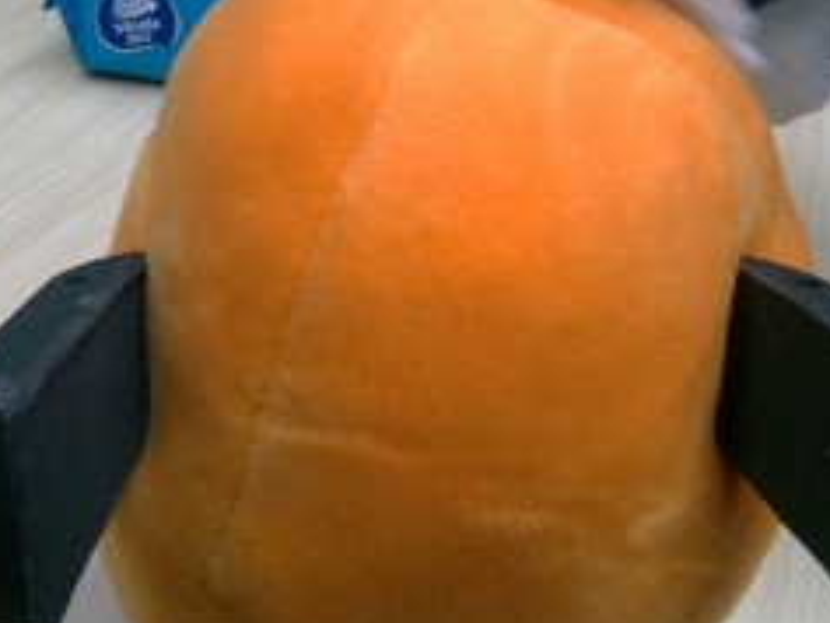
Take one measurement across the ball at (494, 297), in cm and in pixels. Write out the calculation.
True size ≈ 6.5 cm
Opposite edges: (147, 286), (728, 306)
Apparent size = √((728 − 147)² + (306 − 286)²) = 581 px
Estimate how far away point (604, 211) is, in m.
0.075
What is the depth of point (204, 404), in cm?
8.0
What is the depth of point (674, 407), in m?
0.080
